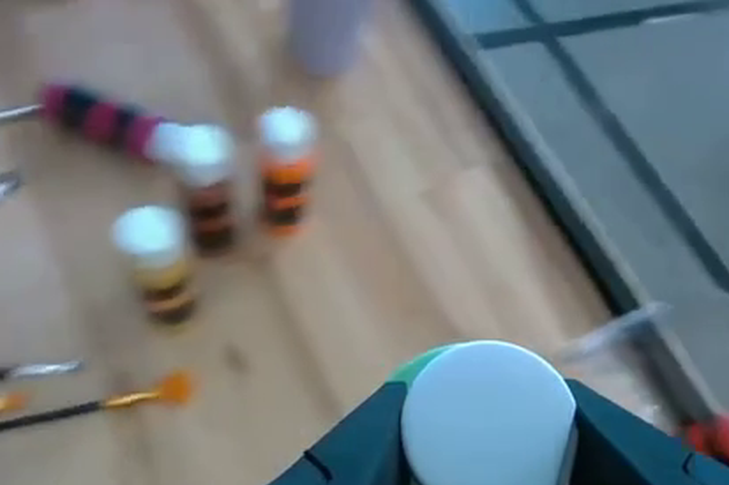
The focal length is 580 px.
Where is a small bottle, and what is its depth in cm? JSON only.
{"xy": [149, 230], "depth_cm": 28.9}
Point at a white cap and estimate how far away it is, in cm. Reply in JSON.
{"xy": [489, 399], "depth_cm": 8.8}
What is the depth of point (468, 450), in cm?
8.5
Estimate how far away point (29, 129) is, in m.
0.403
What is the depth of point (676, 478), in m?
0.069
